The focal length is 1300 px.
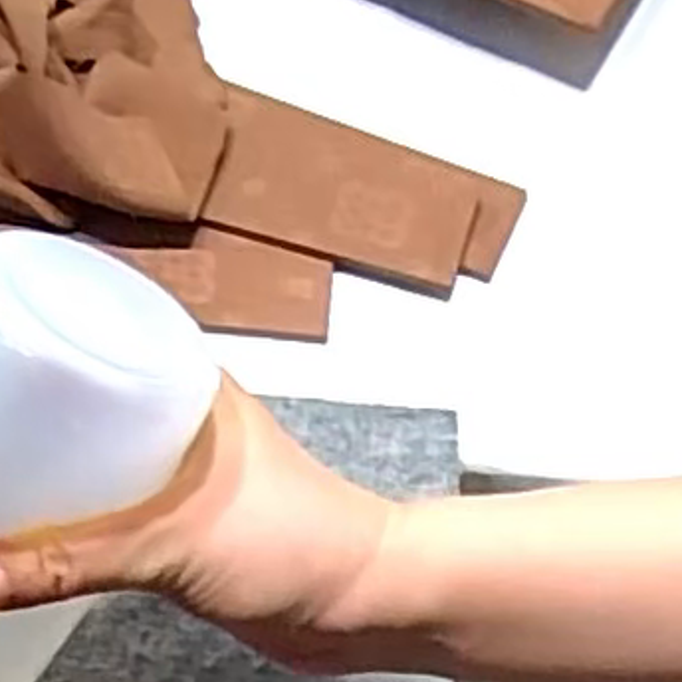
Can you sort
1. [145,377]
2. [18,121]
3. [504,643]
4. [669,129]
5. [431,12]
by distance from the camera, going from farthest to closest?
[669,129] → [431,12] → [18,121] → [504,643] → [145,377]

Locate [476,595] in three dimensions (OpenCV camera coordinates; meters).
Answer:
(0.037, 0.070, 0.356)

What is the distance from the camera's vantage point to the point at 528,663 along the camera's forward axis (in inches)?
14.31

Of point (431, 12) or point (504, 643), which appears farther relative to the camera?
point (431, 12)

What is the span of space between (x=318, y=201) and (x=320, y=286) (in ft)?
0.148

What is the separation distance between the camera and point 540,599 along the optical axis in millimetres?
355

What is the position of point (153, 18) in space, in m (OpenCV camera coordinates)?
(-0.091, -0.155, 0.645)

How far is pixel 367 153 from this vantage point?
0.610 m

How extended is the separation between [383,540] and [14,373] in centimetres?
11.3

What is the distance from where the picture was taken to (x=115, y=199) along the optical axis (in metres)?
0.552

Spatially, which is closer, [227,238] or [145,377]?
[145,377]

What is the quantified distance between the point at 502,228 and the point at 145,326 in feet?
0.945

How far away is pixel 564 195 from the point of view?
0.887 meters

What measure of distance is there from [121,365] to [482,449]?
638 mm

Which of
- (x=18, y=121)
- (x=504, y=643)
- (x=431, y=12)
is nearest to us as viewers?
(x=504, y=643)

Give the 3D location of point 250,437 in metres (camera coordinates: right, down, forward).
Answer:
(-0.026, 0.028, 0.374)

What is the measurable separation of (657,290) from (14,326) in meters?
0.667

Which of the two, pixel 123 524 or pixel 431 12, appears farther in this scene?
pixel 431 12

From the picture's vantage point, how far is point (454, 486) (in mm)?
513

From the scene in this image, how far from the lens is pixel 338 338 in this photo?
0.905m

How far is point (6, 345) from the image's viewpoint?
1.025 ft

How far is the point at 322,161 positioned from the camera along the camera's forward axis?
1.986 ft

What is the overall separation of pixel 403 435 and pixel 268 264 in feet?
0.345
